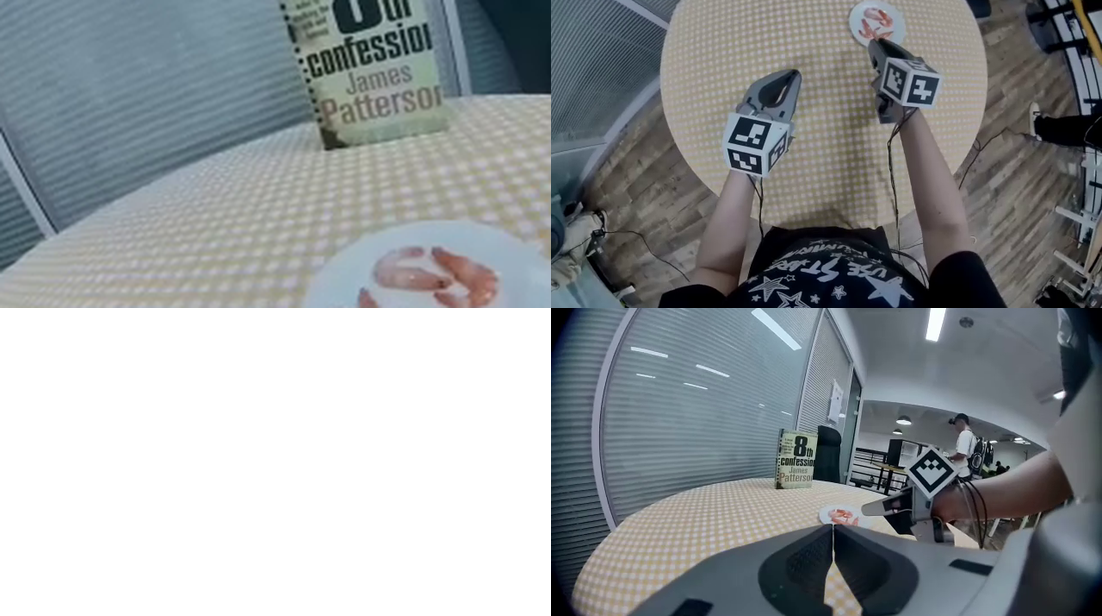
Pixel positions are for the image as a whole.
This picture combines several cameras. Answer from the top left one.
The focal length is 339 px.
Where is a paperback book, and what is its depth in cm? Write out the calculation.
Position in the image: (370, 50)
Edge pixels: (297, 64), (431, 25)
Size in pixels = √((431 - 297)² + (64 - 25)²) = 140 px
Real size ≈ 17.2 cm
Distance from the camera = focal length · real size / size in pixels = 339 · 17.2 / 140 = 41.6 cm
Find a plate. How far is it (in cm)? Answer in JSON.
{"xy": [538, 299], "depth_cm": 15.3}
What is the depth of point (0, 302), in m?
0.345
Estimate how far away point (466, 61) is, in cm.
78.3
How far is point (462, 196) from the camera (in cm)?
27.2
